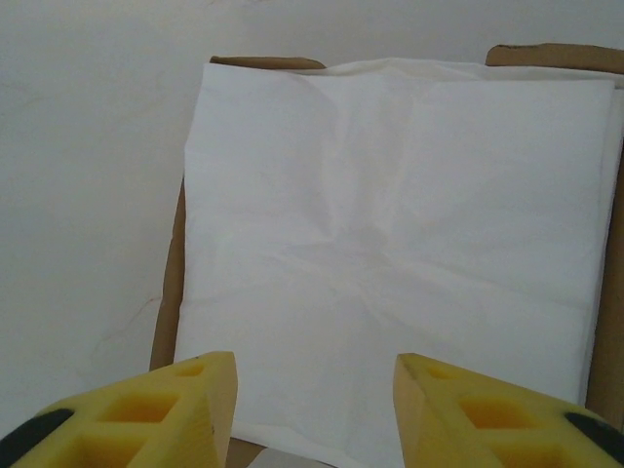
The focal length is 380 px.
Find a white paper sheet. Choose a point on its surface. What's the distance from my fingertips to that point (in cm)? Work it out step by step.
Where the fingertips would meet: pixel (315, 371), depth ≈ 9.4 cm
White paper sheet: pixel (377, 214), depth ≈ 18.8 cm
Forward = object depth - fingertip depth = 18.8 - 9.4 = 9.4 cm
Right of the fingertips ≈ 3.2 cm
Down from the fingertips ≈ -4.3 cm
Distance = √(forward² + right² + down²) = √(9.4² + 3.2² + (-4.3)²) = 10.8 cm
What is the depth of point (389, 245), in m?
0.185
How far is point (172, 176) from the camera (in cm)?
28.2
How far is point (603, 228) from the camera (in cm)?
15.4
